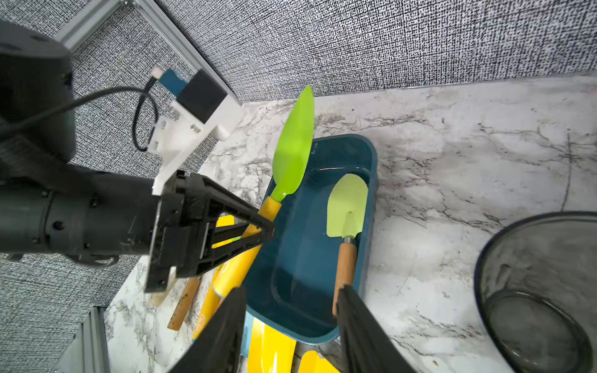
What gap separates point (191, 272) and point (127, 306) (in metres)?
0.539

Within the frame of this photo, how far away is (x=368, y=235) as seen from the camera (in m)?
0.239

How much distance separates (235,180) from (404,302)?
424 mm

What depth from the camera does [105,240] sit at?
0.138 meters

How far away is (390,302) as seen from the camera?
0.778 ft

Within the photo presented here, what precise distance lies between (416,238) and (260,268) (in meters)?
0.211

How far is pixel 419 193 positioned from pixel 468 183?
0.172ft

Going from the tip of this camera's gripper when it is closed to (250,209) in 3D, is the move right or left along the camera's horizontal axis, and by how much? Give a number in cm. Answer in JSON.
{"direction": "left", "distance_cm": 3.7}

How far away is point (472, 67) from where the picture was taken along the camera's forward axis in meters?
0.306

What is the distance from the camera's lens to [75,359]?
1.697ft

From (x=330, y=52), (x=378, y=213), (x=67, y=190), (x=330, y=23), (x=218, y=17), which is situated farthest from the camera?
(x=218, y=17)

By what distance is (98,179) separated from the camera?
0.481ft

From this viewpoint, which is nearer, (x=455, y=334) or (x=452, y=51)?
(x=455, y=334)

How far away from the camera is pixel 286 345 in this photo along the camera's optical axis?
25.6 cm

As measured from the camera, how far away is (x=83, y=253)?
0.133m

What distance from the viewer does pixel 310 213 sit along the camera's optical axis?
353 millimetres

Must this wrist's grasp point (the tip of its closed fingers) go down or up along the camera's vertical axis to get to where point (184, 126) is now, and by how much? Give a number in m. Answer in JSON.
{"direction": "up", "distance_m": 0.088}

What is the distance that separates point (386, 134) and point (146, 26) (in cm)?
71.6

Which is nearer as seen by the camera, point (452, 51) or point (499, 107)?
point (499, 107)

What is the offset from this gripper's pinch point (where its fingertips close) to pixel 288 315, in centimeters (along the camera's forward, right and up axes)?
(18.5, -0.3, -11.8)

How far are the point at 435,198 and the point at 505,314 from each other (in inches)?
4.69

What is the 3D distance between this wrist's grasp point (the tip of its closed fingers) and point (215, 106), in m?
0.128

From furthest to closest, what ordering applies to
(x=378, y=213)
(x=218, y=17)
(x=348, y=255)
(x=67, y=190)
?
1. (x=218, y=17)
2. (x=378, y=213)
3. (x=348, y=255)
4. (x=67, y=190)

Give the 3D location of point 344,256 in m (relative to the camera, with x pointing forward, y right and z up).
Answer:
(0.265, 0.069, -0.089)

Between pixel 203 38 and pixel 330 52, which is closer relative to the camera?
pixel 330 52

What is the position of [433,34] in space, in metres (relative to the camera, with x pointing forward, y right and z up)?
(0.304, 0.210, 0.200)

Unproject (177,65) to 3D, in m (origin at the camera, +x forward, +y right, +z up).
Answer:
(0.675, -0.364, 0.349)
